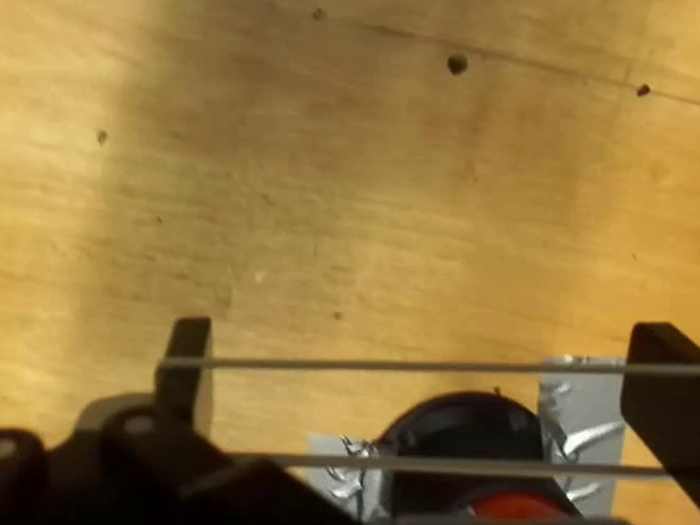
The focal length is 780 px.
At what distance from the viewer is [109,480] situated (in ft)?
0.353

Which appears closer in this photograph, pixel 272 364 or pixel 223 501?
pixel 223 501

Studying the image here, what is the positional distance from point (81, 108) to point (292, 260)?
122 mm

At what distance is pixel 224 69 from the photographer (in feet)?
1.150

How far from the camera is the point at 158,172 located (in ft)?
1.176

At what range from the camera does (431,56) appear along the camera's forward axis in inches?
14.25

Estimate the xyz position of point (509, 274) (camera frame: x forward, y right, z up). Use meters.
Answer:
(0.396, 0.078, -0.006)

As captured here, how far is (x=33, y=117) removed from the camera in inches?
13.54

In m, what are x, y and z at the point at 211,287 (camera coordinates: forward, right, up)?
(0.377, -0.068, -0.012)

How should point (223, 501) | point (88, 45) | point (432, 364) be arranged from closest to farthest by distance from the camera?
point (223, 501)
point (88, 45)
point (432, 364)

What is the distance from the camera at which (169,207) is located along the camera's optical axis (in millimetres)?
364

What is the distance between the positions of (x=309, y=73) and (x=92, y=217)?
0.402ft

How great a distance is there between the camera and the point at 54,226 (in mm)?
358

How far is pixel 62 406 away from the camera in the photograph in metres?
0.382

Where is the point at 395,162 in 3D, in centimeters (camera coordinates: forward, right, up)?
(37.3, 2.1, 4.8)

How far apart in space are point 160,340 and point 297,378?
7.1 centimetres

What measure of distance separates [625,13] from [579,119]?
51 mm

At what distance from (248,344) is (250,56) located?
0.140 m

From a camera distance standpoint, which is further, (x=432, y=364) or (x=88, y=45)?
(x=432, y=364)

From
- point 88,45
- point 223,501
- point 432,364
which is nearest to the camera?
point 223,501

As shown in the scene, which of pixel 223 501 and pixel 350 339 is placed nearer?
pixel 223 501

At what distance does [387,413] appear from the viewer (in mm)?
406

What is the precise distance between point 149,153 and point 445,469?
203mm
